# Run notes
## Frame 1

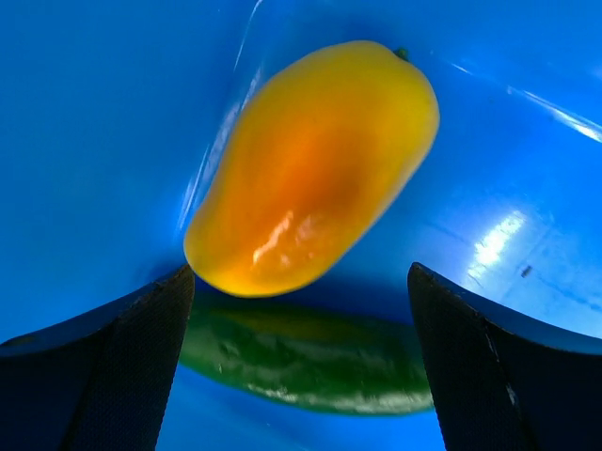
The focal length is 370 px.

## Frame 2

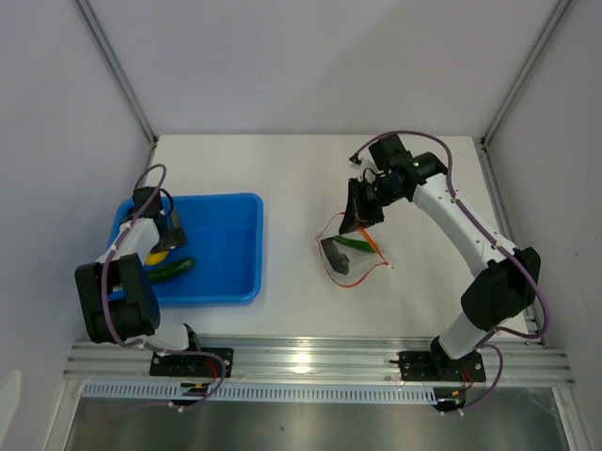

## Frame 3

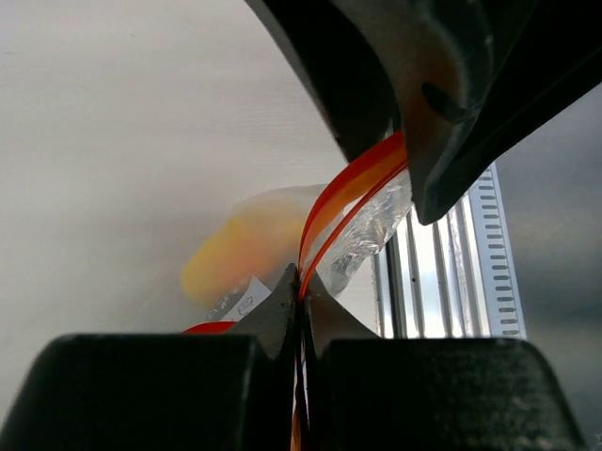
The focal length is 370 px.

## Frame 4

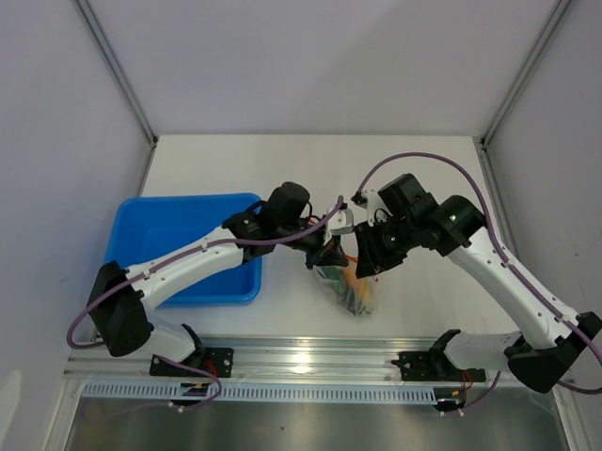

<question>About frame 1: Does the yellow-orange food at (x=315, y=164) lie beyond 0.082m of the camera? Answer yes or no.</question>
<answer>yes</answer>
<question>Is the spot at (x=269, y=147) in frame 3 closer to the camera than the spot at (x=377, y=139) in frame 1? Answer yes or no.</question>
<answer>no</answer>
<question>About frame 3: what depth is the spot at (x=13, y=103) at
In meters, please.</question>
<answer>~0.36m</answer>
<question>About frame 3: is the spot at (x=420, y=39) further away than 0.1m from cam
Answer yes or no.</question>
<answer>no</answer>
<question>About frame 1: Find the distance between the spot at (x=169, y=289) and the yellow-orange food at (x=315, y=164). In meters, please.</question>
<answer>~0.07m</answer>
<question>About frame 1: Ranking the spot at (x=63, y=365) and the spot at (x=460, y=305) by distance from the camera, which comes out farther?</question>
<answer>the spot at (x=460, y=305)</answer>
